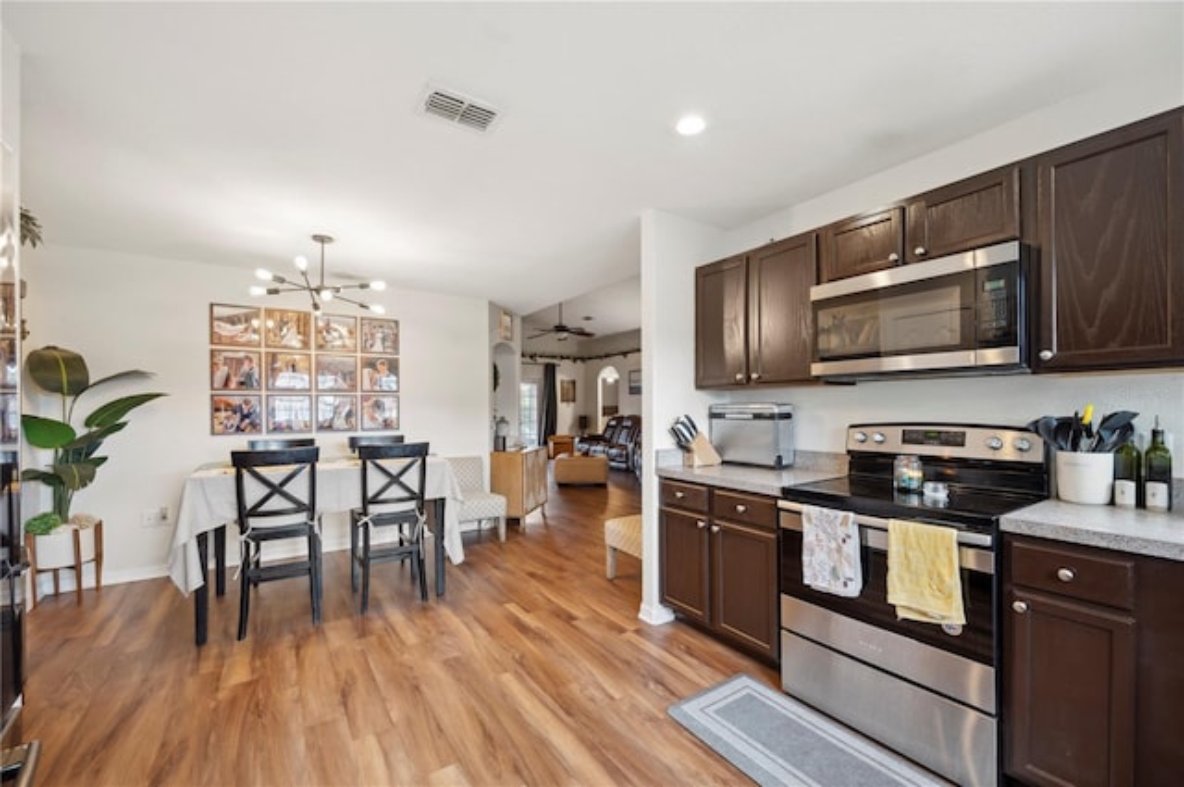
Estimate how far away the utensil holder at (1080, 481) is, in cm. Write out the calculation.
Opposite edges: (1054, 478), (1114, 478)
Real size ~ 20.9 cm
Size in pixels = 1114 - 1054 = 60 px
Focal length ~ 510 px
Distance = focal length * real size / size in pixels = 510 * 20.9 / 60 = 177.7 cm
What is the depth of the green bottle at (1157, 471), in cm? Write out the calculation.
Opposite edges: (1158, 418), (1157, 511)
Real size ~ 31.6 cm
Size in pixels = sqrt((1158 - 1157)**2 + (511 - 418)**2) = 93 px
Distance = focal length * real size / size in pixels = 510 * 31.6 / 93 = 173.3 cm
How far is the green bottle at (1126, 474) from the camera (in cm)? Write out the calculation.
Opposite edges: (1135, 431), (1134, 507)
Real size ~ 26.7 cm
Size in pixels = sqrt((1135 - 1134)**2 + (507 - 431)**2) = 76 px
Distance = focal length * real size / size in pixels = 510 * 26.7 / 76 = 179.2 cm
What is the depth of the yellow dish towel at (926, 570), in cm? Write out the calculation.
Opposite edges: (925, 523), (925, 623)
Real size ~ 34.5 cm
Size in pixels = 623 - 523 = 100 px
Distance = focal length * real size / size in pixels = 510 * 34.5 / 100 = 175.9 cm
